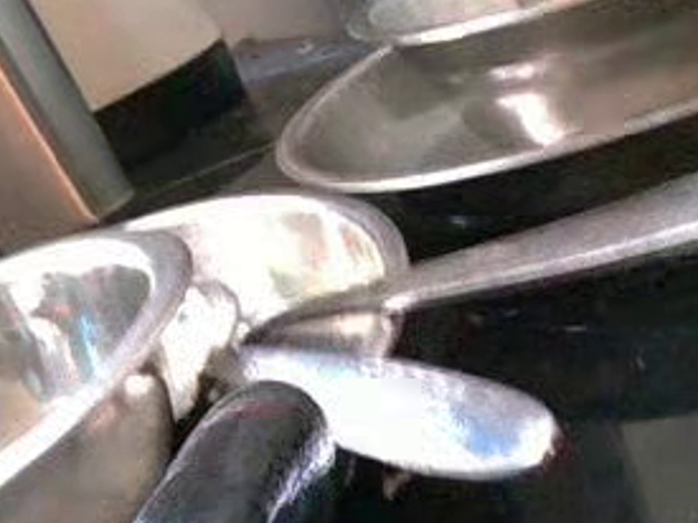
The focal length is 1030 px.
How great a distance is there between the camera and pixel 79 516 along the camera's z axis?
165mm

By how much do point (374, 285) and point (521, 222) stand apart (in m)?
0.062

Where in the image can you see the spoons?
(435, 417)

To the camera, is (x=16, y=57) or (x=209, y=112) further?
(x=209, y=112)

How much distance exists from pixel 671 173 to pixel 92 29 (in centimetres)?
33.4

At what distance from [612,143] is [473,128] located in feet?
0.213

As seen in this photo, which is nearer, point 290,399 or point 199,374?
point 290,399

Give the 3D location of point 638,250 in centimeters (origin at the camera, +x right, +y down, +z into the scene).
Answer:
(4.9, -0.2, 17.2)

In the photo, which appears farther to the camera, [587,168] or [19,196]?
[19,196]

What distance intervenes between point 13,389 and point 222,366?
0.076 m

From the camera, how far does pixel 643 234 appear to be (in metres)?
0.172

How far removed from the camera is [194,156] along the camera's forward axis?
48.9cm

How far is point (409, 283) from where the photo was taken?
19.1 cm

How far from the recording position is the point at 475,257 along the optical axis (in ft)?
0.639

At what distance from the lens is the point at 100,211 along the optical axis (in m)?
0.410

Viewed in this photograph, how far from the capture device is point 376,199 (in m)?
0.245

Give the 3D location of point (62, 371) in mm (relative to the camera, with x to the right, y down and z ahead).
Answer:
(-62, 25, 227)

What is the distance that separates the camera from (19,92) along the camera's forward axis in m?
0.388
